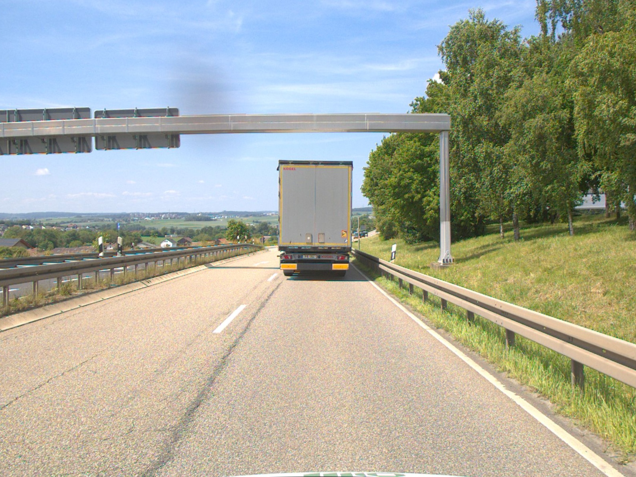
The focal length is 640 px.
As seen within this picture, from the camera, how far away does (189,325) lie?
36.9 feet

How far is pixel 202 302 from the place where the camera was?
1502 centimetres

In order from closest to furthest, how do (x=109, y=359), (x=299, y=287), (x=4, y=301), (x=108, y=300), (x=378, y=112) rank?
(x=109, y=359)
(x=4, y=301)
(x=108, y=300)
(x=299, y=287)
(x=378, y=112)

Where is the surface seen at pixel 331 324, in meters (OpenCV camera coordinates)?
(0.24, 1.45, 11.42)

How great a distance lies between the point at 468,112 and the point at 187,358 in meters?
25.6

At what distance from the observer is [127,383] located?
678 centimetres

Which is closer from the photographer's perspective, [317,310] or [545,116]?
[317,310]

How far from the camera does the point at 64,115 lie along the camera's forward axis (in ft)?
99.0

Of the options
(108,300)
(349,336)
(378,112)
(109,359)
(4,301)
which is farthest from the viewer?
(378,112)

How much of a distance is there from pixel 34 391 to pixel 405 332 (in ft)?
19.6

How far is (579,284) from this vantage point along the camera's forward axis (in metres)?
15.4

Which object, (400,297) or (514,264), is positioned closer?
(400,297)

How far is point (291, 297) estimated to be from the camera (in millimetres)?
16352

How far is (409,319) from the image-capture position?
39.5ft

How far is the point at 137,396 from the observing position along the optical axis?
6.31 meters

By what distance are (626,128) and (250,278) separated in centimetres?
1341

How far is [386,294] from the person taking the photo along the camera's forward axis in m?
17.2

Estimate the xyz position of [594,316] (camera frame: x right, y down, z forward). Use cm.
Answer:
(544, 146, 1260)

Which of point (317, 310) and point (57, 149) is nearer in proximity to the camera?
point (317, 310)

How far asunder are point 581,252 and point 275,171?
10.2 meters

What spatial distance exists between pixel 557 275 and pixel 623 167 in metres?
5.56

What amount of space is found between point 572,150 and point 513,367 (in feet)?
71.6

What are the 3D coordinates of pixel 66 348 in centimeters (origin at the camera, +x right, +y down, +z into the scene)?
(-353, 148, 906)
